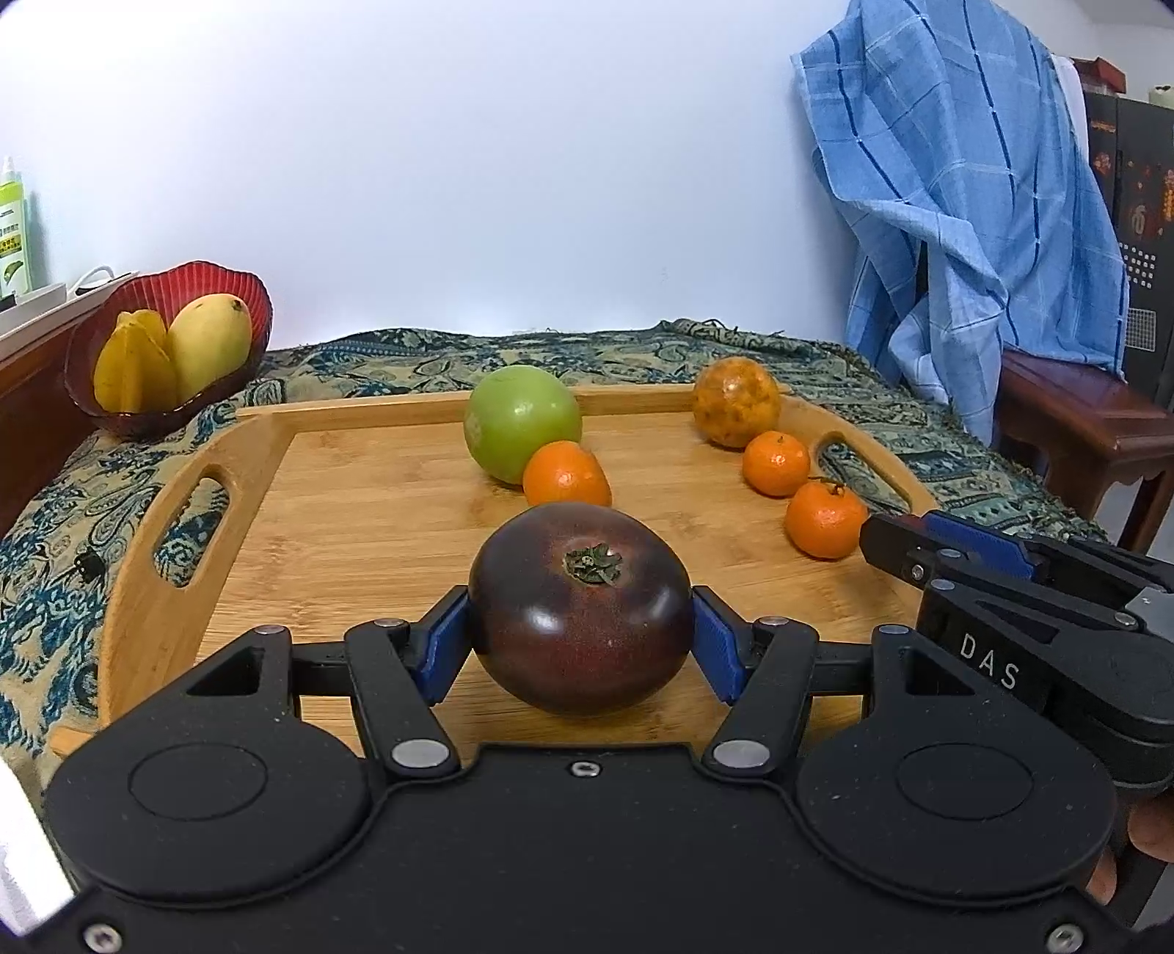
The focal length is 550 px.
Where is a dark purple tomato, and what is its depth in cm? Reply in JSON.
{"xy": [580, 601], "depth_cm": 12.7}
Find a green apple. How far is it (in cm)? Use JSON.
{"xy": [519, 409], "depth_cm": 25.5}
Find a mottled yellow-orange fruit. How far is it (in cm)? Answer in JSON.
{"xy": [735, 392], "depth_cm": 30.2}
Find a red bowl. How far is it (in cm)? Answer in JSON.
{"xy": [165, 293], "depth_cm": 43.6}
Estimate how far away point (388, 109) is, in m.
0.510
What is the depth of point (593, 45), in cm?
51.8
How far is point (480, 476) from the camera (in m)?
0.288
